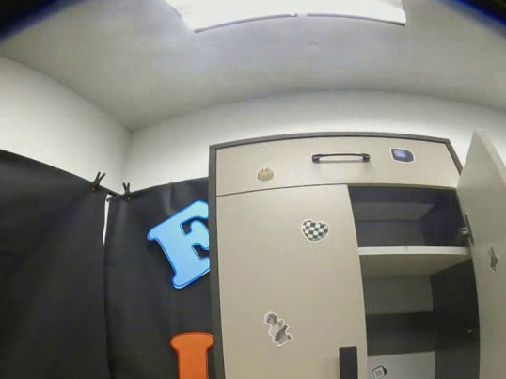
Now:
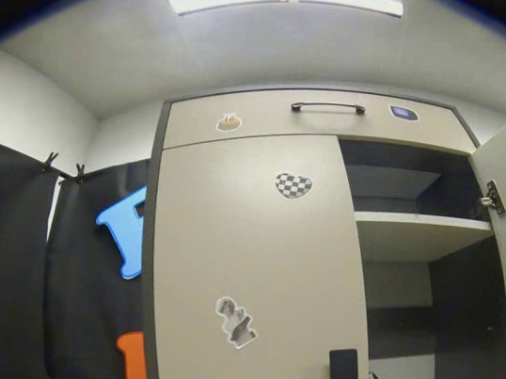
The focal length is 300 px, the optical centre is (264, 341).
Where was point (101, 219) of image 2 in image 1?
[151, 235]
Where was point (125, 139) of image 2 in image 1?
[161, 156]
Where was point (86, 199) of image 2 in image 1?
[135, 216]
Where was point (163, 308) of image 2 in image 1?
[226, 320]
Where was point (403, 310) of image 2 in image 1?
[409, 315]
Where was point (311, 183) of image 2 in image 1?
[328, 228]
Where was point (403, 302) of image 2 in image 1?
[409, 308]
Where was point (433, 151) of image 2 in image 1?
[425, 189]
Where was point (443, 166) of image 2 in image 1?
[435, 198]
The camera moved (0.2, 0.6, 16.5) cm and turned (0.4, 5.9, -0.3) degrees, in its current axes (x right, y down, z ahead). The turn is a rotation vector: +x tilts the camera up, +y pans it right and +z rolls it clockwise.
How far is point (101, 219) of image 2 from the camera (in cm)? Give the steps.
In image 1: (151, 235)
Lens distortion: too large to triangulate
Depth ≈ 77.7 cm
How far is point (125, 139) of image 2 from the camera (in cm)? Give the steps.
In image 1: (161, 156)
Lens distortion: too large to triangulate
Depth ≈ 110.6 cm
